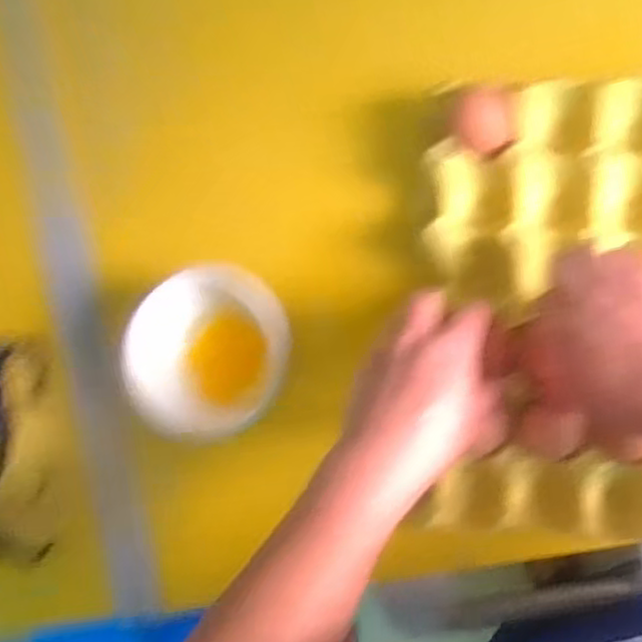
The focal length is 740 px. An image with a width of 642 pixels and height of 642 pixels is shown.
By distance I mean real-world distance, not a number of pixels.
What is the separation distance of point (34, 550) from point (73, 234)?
0.832 ft

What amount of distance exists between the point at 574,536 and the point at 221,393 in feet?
0.90

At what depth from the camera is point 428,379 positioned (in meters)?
0.41

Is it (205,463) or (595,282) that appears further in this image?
(205,463)

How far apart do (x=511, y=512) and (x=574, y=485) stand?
0.153 ft

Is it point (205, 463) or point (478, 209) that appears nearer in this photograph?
point (478, 209)

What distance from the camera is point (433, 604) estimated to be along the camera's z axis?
583mm

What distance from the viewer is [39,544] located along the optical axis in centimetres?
64.5

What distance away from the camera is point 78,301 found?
647 mm

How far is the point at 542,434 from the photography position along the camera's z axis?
1.508 ft

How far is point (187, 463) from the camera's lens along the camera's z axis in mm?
635

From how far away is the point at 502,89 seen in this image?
1.607 feet

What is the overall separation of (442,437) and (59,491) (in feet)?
1.23

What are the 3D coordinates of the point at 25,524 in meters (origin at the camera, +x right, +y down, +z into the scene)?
(-0.226, 0.168, 0.635)

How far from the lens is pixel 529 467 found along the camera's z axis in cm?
46.5

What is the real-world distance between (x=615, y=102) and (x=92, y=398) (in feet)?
1.47

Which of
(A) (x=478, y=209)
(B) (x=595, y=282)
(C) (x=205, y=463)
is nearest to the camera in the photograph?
(B) (x=595, y=282)

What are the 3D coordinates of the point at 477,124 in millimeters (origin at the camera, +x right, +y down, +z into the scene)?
(105, -124, 496)

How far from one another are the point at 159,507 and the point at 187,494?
0.03m

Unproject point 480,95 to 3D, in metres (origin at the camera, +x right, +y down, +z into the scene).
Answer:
(0.106, -0.141, 0.493)

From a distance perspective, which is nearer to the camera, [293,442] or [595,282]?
[595,282]

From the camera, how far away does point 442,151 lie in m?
0.50

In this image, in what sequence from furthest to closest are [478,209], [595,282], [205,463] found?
[205,463] → [478,209] → [595,282]
